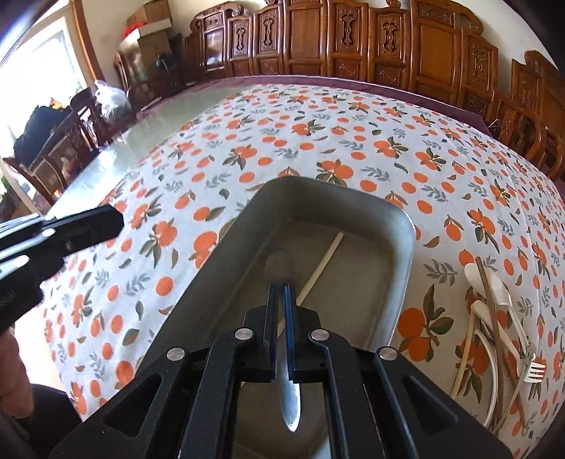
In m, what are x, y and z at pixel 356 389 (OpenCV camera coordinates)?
(0.022, 0.044, 0.049)

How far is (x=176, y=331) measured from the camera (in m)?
0.12

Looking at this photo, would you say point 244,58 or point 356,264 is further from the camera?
point 244,58

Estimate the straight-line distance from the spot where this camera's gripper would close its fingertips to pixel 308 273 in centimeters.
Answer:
5.5

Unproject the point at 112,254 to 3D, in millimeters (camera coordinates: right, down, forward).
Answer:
(-225, 21, 226)

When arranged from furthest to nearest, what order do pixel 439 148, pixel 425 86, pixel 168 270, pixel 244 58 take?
pixel 244 58 → pixel 425 86 → pixel 439 148 → pixel 168 270

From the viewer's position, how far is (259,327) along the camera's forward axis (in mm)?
87

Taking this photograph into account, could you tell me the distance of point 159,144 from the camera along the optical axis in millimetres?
391

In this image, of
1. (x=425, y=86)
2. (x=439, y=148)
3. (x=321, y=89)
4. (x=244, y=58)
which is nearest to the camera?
(x=439, y=148)

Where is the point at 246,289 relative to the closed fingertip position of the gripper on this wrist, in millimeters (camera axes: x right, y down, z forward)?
(-31, 7, 50)

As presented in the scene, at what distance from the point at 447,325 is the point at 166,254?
11.14 inches

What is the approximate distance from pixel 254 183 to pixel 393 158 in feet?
0.64

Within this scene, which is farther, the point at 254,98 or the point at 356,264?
the point at 254,98

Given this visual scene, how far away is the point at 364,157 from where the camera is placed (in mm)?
266

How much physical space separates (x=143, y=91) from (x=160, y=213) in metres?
1.59

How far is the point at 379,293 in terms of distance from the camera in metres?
0.16

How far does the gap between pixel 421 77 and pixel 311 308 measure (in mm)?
1184

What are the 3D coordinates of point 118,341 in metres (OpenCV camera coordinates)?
(-0.167, 0.106, 0.158)

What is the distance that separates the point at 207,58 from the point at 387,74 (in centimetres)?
127.0

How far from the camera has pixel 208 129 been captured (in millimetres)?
384

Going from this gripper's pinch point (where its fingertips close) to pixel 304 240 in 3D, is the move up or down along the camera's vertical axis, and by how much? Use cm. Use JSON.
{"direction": "up", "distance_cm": 3.5}

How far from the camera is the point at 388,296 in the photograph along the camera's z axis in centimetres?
14.9

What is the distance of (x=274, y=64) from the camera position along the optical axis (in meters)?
1.01

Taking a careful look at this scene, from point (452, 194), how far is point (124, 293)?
0.41 metres

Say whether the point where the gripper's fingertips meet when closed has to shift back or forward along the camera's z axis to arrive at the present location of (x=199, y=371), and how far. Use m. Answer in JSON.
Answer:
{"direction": "back", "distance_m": 0.065}

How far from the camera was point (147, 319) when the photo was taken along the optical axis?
0.17 m

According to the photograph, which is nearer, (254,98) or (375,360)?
(375,360)
